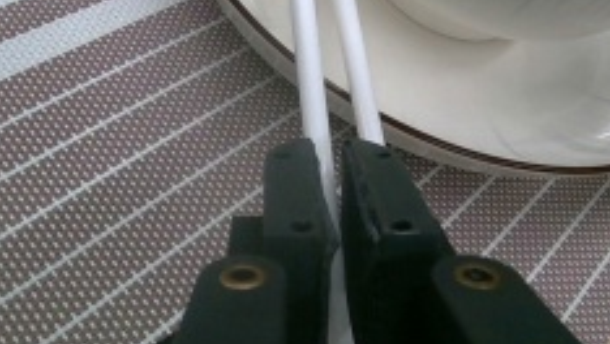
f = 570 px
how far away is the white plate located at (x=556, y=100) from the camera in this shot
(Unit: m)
It's roughly 0.185 m from the lens.
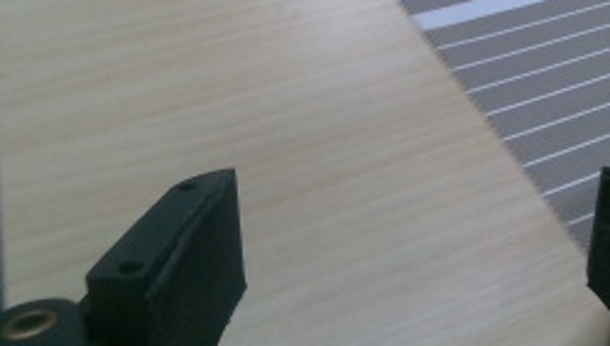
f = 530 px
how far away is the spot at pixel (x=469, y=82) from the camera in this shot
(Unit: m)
It's roughly 0.204 m from the lens.
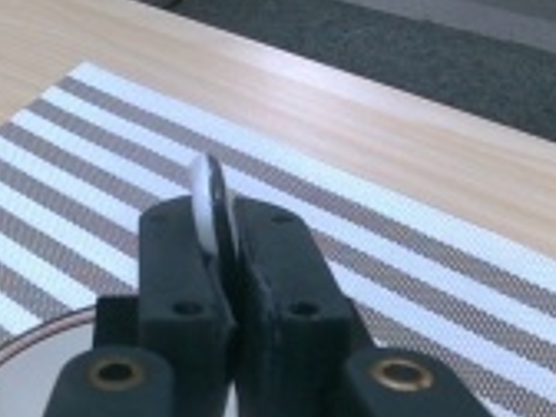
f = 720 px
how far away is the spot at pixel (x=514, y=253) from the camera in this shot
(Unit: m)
It's roughly 0.304 m from the lens.
